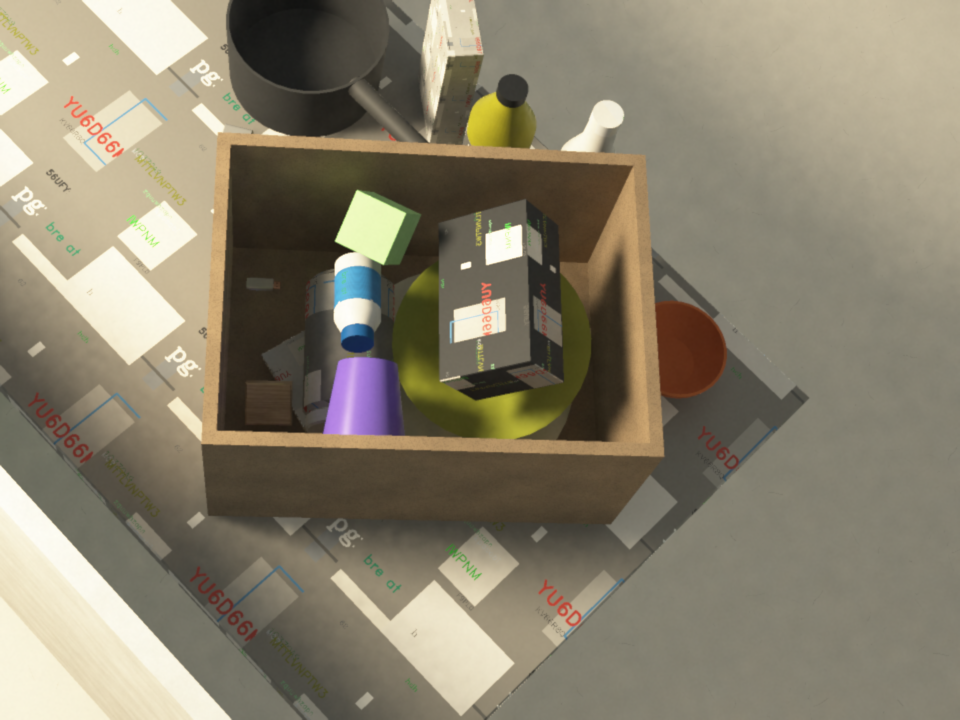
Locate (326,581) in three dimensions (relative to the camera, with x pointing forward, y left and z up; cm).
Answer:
(150.4, 14.8, -21.4)

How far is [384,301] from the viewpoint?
1.49 m

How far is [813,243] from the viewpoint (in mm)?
2712

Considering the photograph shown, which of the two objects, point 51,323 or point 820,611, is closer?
point 51,323

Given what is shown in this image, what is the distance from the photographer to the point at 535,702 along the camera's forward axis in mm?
2352

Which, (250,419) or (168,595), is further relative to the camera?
(168,595)

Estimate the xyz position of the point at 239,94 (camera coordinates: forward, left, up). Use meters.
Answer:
(1.666, 0.258, 0.285)

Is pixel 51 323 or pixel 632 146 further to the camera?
pixel 632 146

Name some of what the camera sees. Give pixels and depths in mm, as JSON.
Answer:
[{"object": "bowl", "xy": [687, 349], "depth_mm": 1643}, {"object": "bottle", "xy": [357, 301], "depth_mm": 1413}]

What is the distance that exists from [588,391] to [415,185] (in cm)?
29.0

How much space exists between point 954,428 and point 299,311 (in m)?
1.43

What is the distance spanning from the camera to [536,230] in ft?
4.68

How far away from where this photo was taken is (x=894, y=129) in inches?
111.16

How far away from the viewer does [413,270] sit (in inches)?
64.36

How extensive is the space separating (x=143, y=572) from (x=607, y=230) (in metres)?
1.10

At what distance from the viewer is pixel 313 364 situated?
4.808 feet

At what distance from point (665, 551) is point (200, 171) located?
113.0 cm

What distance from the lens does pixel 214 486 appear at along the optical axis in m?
1.42
